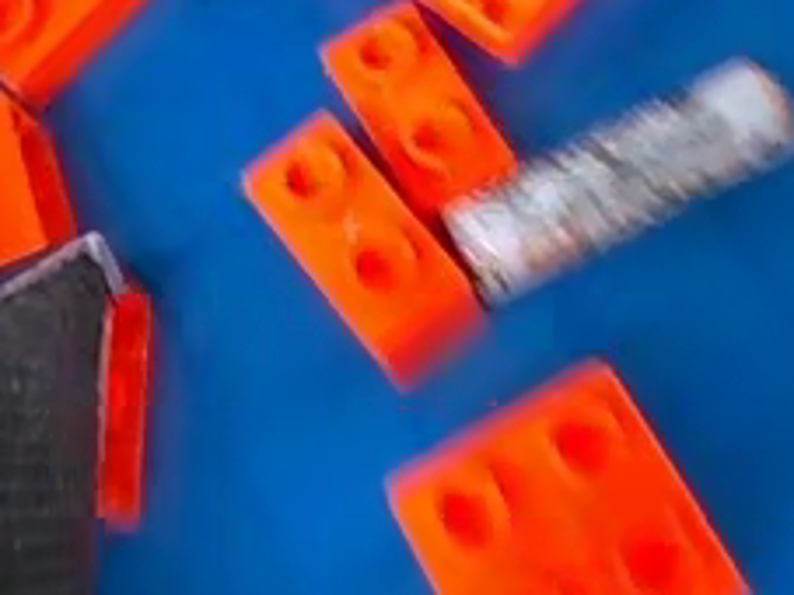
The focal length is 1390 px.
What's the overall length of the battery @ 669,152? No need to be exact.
5 centimeters
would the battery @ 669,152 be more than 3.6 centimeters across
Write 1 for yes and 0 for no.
0
